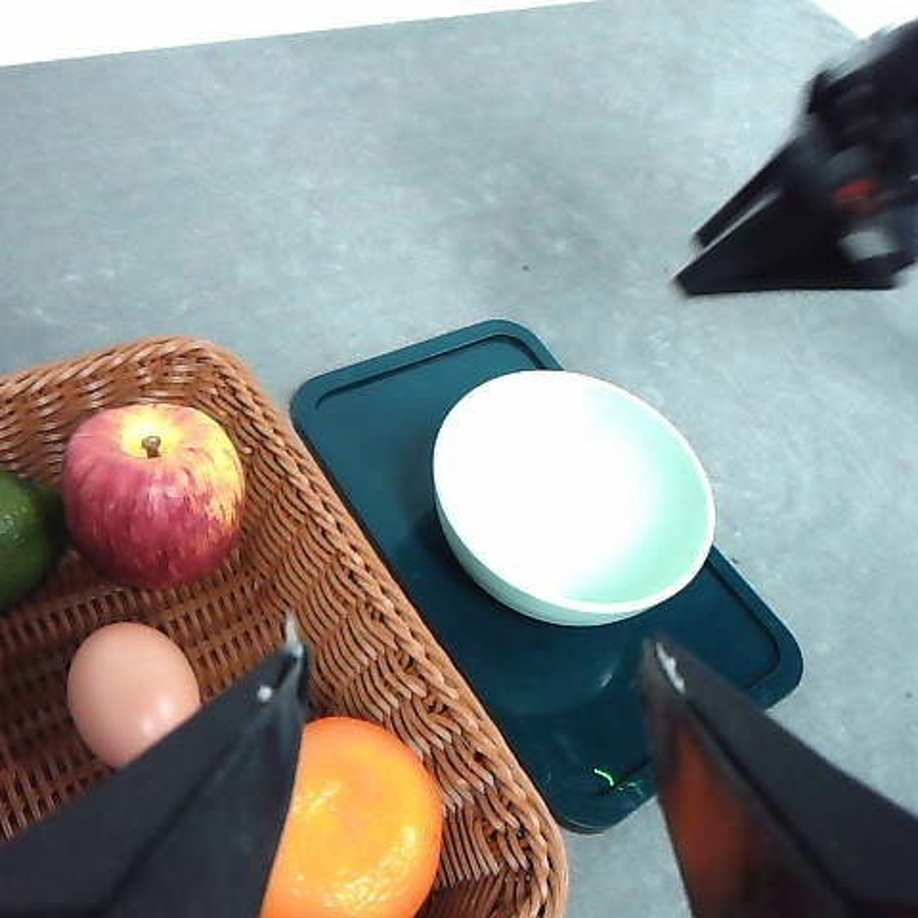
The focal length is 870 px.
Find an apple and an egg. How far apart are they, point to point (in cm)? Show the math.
Apple: pixel (150, 486), depth ≈ 33.5 cm
Egg: pixel (134, 687), depth ≈ 31.7 cm
Offset in the image plane ≈ 7.2 cm
Depth offset = 33.5 - 31.7 = 1.8 cm
Total distance = √(offset in the image plane² + depth offset²) = √(7.2² + 1.8²) = 7.4 cm
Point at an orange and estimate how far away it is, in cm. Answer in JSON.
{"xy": [358, 852], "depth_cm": 28.3}
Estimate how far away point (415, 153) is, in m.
0.65
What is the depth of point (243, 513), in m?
0.40
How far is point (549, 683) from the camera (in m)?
0.41
